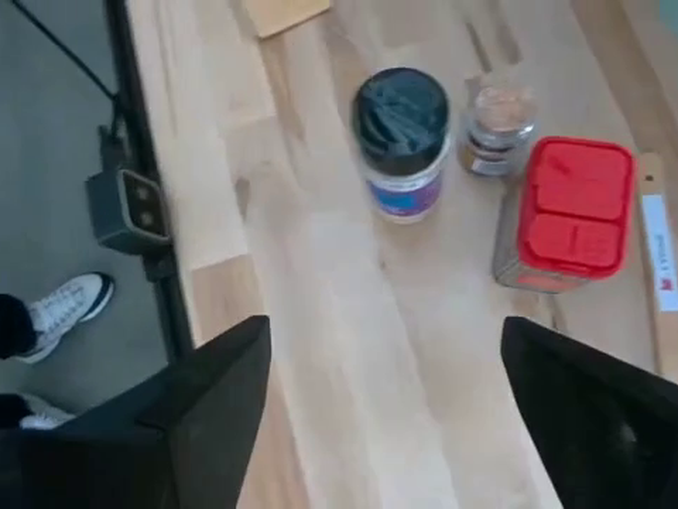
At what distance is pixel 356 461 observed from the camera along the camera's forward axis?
11.11 inches

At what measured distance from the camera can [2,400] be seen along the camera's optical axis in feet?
3.449

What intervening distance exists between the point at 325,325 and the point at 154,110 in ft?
0.702

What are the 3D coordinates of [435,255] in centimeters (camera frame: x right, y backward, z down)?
(6.4, -29.9, 0.1)

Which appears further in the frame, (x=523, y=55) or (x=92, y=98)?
(x=92, y=98)

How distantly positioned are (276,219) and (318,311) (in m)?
0.071

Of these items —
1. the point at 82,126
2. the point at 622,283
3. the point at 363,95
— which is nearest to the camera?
the point at 363,95

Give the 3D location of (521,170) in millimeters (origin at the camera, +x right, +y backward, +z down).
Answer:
(121, -301, -56)

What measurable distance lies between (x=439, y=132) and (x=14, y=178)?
1448mm

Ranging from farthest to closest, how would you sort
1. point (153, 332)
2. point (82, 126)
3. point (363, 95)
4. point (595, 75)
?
point (82, 126), point (153, 332), point (595, 75), point (363, 95)

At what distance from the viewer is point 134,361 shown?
1.135m

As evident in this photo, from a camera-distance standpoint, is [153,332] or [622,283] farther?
[153,332]

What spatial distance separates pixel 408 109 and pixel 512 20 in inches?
7.21

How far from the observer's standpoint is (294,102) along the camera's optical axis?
0.338 m

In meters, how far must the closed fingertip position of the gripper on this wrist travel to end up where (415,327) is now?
0.189

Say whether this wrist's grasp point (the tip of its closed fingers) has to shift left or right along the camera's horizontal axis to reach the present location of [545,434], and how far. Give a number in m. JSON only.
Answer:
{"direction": "right", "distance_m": 0.027}

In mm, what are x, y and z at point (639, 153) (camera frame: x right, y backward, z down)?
(194, -291, -65)

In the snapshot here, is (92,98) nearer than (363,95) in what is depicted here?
No

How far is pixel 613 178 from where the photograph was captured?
0.212 metres

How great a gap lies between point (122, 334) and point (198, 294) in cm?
96.1

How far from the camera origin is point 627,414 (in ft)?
0.212

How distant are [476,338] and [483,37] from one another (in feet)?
0.695

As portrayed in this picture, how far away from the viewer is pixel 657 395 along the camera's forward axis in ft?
0.215

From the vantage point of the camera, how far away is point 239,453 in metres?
0.085

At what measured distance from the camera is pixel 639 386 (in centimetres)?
6.8

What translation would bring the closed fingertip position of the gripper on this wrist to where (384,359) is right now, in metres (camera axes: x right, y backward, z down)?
(0.017, -0.183, 0.048)

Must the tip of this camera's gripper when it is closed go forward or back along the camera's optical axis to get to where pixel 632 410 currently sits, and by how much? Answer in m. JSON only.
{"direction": "back", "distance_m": 0.045}
